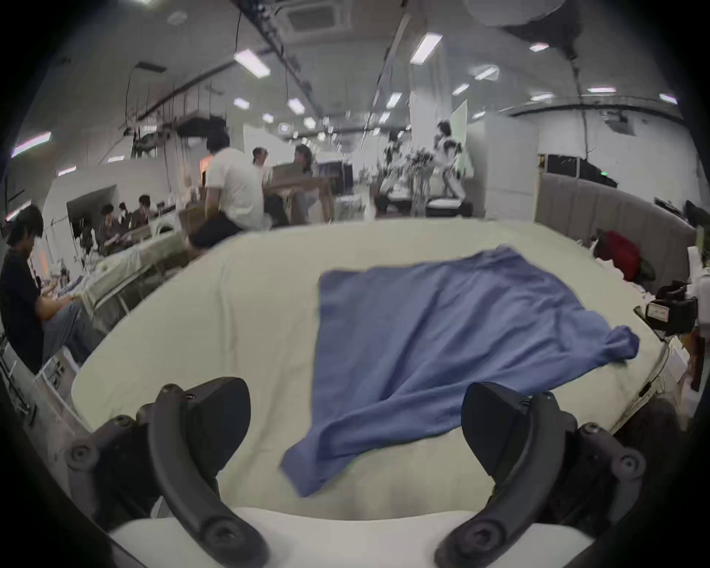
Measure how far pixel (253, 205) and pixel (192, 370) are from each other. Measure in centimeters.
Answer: 145.6cm
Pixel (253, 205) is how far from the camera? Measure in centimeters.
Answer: 141.6cm
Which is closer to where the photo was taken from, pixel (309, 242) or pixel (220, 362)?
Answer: pixel (220, 362)
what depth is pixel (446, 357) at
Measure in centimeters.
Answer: 27.1cm
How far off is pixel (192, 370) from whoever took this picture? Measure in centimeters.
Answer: 27.4cm
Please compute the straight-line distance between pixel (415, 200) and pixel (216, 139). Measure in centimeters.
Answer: 345.6cm
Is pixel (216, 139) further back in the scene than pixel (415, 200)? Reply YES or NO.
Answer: NO
